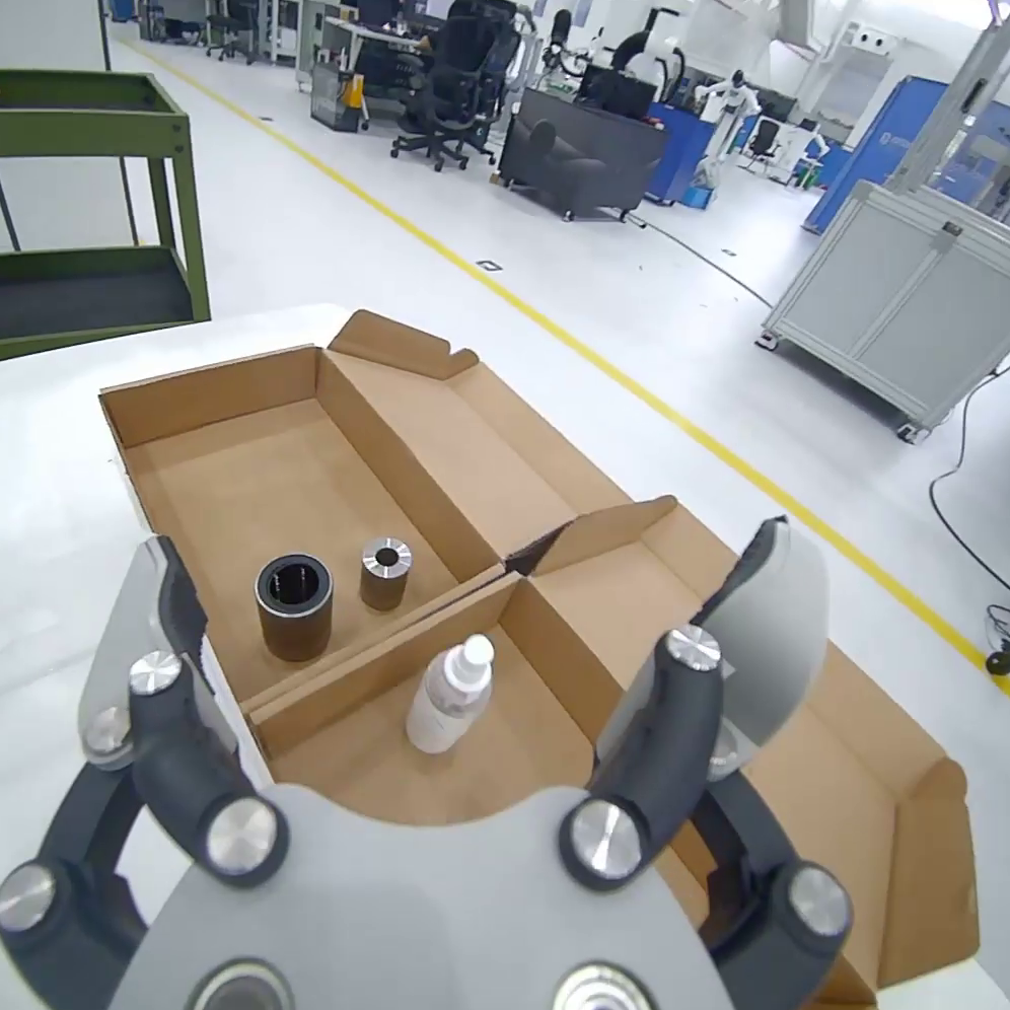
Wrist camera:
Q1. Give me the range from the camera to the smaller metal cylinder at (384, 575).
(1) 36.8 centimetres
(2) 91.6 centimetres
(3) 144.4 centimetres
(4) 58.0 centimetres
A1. 1

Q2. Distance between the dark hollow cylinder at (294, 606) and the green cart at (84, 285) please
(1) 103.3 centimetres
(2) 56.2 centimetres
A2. 1

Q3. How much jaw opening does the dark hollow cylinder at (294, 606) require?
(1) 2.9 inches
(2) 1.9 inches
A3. 2

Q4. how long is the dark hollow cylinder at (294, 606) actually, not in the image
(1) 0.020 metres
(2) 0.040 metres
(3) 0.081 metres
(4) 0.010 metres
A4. 3

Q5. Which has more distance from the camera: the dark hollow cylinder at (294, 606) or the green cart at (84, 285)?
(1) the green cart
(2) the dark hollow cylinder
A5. 1

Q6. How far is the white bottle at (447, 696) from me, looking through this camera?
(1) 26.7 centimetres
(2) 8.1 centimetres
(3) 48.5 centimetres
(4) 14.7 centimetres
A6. 1

